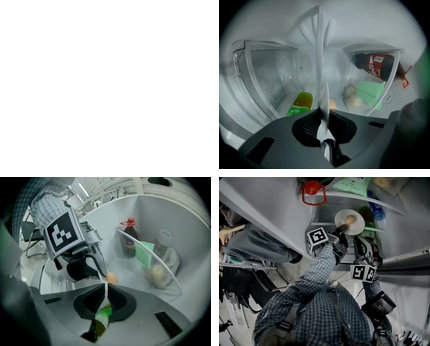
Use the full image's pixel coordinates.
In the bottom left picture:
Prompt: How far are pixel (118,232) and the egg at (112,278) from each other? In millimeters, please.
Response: 261 millimeters

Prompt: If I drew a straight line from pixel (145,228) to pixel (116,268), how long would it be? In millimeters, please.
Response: 399 millimeters

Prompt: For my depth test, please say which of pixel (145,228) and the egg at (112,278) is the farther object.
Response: pixel (145,228)

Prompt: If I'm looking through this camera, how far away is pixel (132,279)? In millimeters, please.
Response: 364 millimeters

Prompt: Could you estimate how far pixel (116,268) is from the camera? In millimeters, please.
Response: 456 millimeters

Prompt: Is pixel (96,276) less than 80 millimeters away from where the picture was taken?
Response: no

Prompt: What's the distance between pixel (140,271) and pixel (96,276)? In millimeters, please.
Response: 376 millimeters

